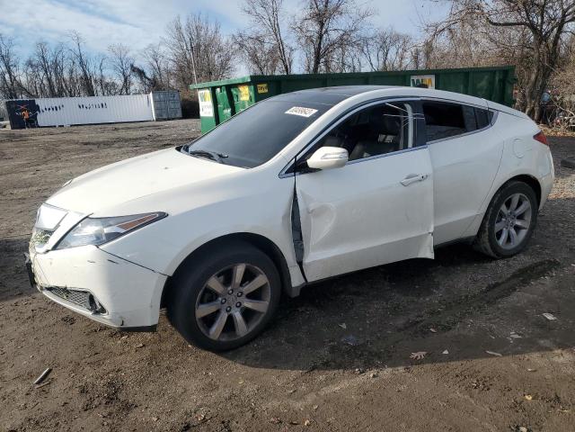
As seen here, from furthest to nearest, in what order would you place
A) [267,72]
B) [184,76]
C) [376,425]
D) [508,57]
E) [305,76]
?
[184,76] → [267,72] → [508,57] → [305,76] → [376,425]

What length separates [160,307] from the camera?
290 centimetres

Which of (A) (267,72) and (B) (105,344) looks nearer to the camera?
(B) (105,344)

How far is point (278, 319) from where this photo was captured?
360 centimetres

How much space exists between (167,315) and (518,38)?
54.6ft

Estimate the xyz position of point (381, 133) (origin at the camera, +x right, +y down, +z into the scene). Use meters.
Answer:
(0.79, -0.69, 3.86)

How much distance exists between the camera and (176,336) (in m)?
3.43

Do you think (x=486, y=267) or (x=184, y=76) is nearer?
(x=486, y=267)

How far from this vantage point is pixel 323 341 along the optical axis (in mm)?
3293

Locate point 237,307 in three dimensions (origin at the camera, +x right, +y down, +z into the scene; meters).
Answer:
(-0.34, 0.62, 3.13)

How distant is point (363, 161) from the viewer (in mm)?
3482

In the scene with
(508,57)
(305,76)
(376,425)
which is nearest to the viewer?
(376,425)

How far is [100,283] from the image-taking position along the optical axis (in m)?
2.72

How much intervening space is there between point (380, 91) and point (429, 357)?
83.4 inches

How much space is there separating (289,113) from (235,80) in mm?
4243

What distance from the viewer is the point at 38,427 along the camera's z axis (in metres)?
2.56

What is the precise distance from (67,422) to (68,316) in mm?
1358

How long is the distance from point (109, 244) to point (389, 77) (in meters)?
7.46

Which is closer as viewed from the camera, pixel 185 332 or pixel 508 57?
pixel 185 332

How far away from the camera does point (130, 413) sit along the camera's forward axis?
8.68ft

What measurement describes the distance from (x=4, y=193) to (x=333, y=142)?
836 centimetres

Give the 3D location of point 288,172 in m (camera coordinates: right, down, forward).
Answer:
(0.01, -0.30, 3.20)

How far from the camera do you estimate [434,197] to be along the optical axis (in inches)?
150
